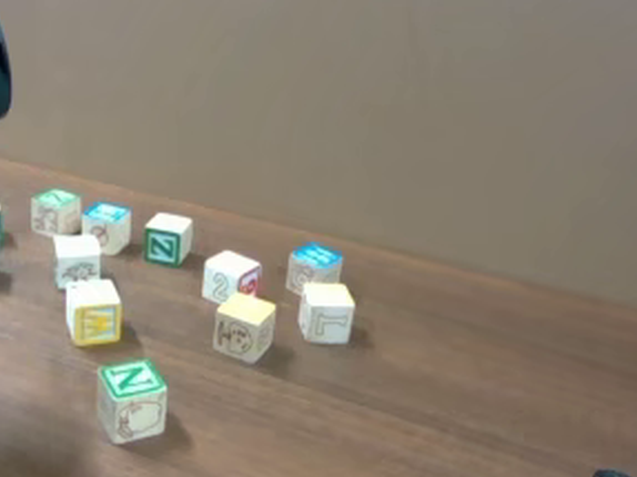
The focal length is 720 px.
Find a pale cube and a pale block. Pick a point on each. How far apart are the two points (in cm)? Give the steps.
Pale cube: at (247, 311), depth ≈ 45.9 cm
Pale block: at (129, 382), depth ≈ 37.8 cm
Offset across the image ≈ 7.0 cm
Depth offset = 45.9 − 37.8 = 8.1 cm
Straight-line distance = √(offset across the image² + depth offset²) = √(7.0² + 8.1²) = 10.7 cm
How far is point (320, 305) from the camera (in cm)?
47.7
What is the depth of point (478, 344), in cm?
50.3
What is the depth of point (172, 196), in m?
0.70
